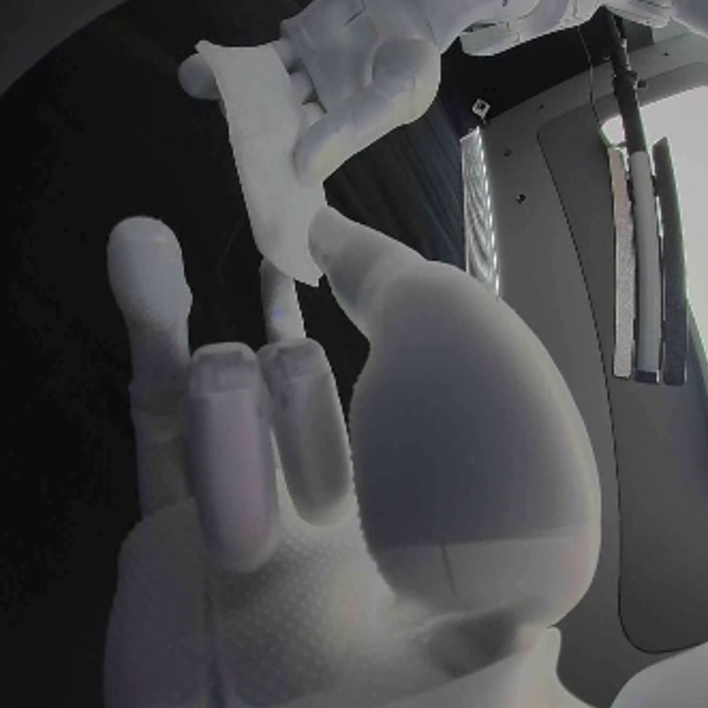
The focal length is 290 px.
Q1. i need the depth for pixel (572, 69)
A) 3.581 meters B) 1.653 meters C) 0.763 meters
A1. B) 1.653 meters

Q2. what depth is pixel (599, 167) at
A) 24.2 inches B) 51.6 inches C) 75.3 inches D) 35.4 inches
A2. B) 51.6 inches

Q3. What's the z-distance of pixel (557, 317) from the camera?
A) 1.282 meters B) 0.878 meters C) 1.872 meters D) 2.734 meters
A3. A) 1.282 meters

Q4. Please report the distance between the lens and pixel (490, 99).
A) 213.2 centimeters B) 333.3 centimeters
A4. A) 213.2 centimeters

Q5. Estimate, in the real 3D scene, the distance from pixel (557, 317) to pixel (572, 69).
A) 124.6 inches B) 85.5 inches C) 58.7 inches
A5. B) 85.5 inches

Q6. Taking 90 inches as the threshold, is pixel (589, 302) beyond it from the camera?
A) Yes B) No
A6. B) No

